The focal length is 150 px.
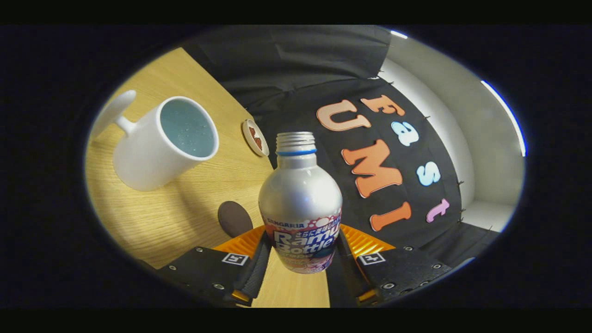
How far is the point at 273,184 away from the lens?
101 mm

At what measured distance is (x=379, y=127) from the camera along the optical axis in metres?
0.896

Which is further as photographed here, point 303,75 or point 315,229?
point 303,75

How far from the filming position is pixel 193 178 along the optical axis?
19.6 cm

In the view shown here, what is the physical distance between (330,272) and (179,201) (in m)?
0.972

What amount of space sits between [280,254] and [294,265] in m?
0.019

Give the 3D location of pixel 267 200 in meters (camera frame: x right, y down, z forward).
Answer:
(-0.023, 0.021, 0.100)

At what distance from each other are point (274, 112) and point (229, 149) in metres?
0.711

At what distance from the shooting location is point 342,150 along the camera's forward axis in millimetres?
910

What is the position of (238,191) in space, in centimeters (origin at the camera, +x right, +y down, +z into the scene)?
(-14.8, 5.3, 34.3)

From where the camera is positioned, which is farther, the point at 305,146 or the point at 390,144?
the point at 390,144

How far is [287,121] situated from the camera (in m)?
0.961

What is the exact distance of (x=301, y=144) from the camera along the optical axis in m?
0.098

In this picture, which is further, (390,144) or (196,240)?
(390,144)

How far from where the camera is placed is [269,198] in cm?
9.9

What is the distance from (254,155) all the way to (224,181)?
0.959 ft

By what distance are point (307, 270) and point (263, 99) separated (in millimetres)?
1039

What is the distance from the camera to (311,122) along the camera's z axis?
952 mm

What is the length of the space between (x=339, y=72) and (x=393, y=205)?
3.594 feet

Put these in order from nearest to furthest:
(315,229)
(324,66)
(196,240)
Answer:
(315,229)
(196,240)
(324,66)

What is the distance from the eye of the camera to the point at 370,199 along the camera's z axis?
0.848 metres

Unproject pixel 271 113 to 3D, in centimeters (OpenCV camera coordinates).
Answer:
(-19.7, -47.1, 95.8)

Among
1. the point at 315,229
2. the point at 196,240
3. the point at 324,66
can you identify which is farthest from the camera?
the point at 324,66
